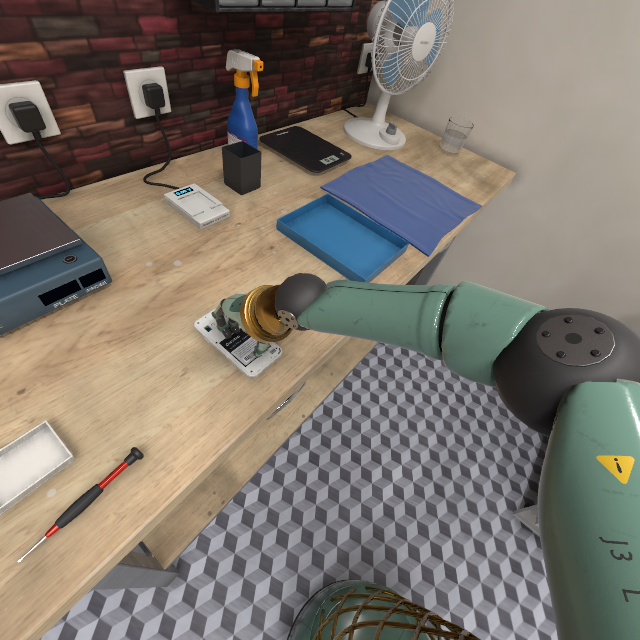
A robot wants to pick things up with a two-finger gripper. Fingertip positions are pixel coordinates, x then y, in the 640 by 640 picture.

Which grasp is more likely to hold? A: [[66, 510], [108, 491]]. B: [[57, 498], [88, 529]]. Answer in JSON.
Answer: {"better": "B", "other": "too_narrow"}

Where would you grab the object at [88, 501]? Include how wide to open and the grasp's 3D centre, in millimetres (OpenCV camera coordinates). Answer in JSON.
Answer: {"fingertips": [[78, 489], [97, 512]], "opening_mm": 36, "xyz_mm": [-249, 194, 354]}

